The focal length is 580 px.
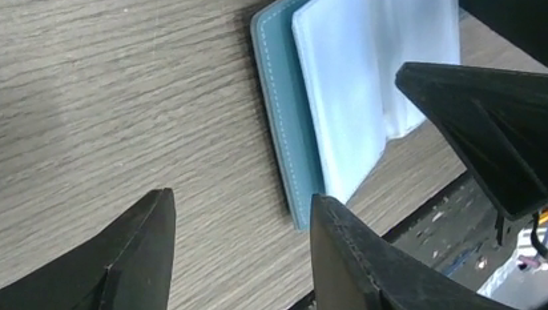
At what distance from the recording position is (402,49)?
27.8 centimetres

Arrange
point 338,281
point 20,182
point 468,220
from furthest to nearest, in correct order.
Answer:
point 468,220 → point 20,182 → point 338,281

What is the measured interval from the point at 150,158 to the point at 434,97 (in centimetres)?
12.6

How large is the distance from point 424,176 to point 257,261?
14.8 cm

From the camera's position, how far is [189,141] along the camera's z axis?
209 millimetres

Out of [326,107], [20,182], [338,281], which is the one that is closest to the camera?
[338,281]

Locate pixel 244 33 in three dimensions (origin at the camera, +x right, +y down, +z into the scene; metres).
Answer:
(-0.012, -0.046, 0.216)

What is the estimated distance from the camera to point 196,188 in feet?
0.712

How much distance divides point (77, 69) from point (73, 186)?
37mm

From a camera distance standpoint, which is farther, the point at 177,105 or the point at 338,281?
the point at 177,105

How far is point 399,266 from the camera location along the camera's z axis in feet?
0.311

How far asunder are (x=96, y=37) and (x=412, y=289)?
0.127 m

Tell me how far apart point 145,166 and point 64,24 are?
0.057m

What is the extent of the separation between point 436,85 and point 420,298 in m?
0.180

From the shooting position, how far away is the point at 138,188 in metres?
0.197

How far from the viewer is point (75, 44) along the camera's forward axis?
0.545ft

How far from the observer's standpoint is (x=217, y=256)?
23.5 cm

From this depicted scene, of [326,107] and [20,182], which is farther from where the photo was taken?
[326,107]

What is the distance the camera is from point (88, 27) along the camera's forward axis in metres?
0.168

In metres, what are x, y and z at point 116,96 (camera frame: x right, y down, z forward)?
(-0.051, -0.019, 0.181)

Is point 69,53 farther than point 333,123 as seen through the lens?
No

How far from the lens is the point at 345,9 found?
0.777 ft

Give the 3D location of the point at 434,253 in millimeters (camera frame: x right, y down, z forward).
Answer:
(107, 66, 394)
